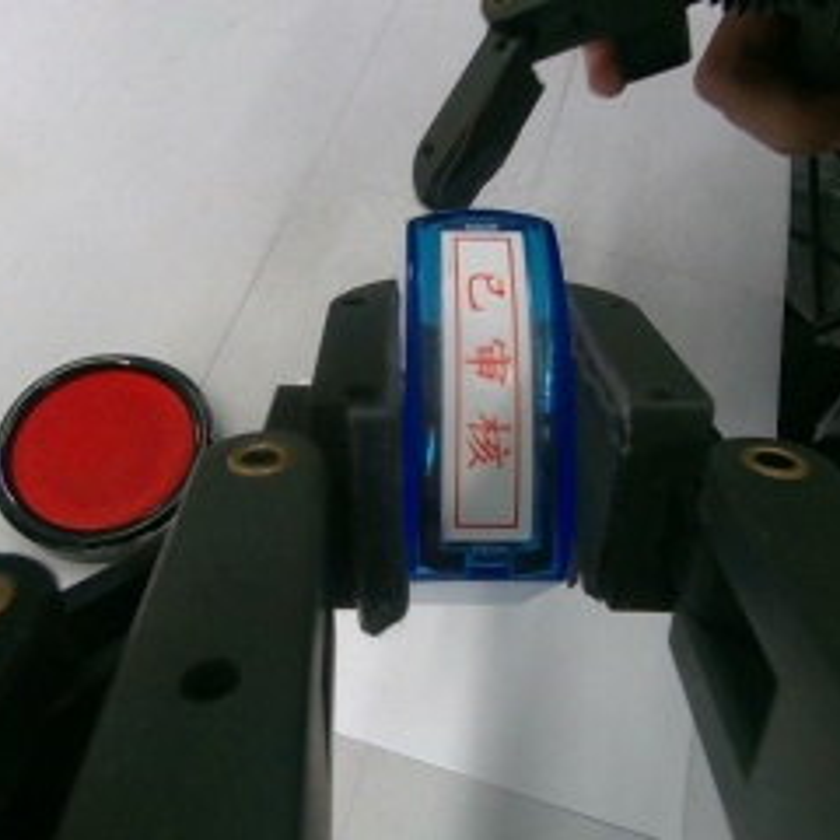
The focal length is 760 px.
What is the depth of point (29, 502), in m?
0.227
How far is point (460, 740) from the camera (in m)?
0.214
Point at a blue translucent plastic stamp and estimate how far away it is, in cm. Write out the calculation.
Location: (488, 358)
Edges: (490, 211), (490, 579)
Apparent span = 579 - 211 = 368 px
Physical span: about 5.2 cm
Depth = focal length * physical span / apparent span = 760 * 5.2 / 368 = 10.7 cm
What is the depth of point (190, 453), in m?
0.238
